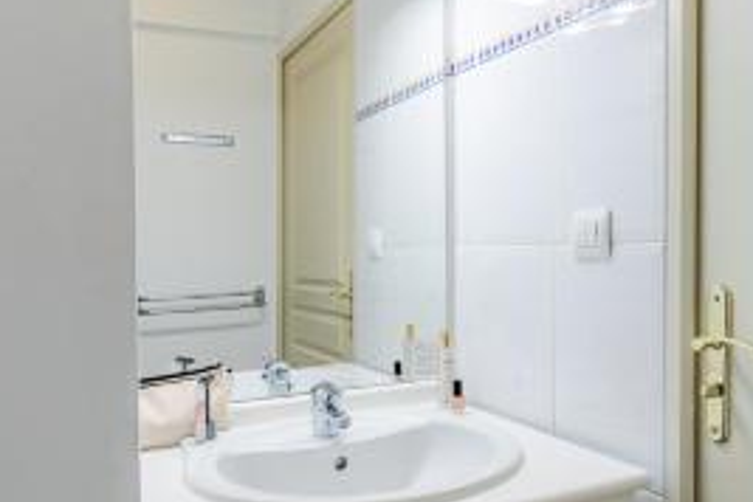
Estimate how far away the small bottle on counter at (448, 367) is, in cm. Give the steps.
Edge pixels: (445, 330), (449, 404)
Physical size ≈ 18.3 cm
Size in the image = √((449 − 445)² + (404 − 330)²) = 74 px
Focal length ≈ 670 px
Depth = focal length × physical size ÷ size in the image = 670 × 18.3 ÷ 74 = 165.7 cm
